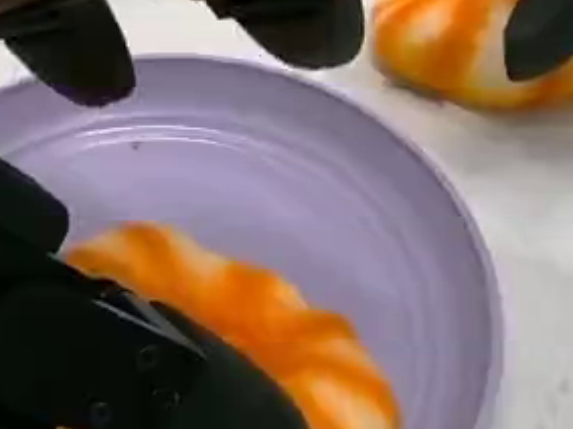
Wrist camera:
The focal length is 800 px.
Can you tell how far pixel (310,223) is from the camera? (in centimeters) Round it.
~27 centimetres
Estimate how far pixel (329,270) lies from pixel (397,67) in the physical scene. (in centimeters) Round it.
~10 centimetres
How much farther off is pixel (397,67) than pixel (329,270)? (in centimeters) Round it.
~6 centimetres
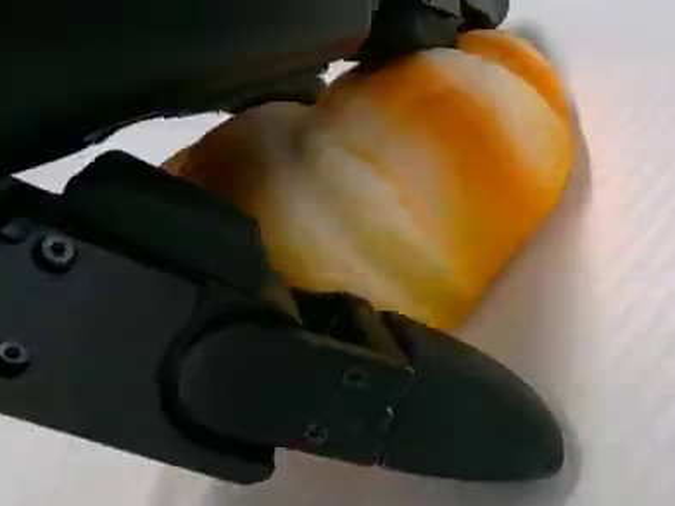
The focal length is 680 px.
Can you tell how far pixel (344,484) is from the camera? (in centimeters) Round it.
~14 centimetres
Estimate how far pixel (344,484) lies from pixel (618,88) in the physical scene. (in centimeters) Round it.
~11 centimetres
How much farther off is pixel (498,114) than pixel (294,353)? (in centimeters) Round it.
~4 centimetres
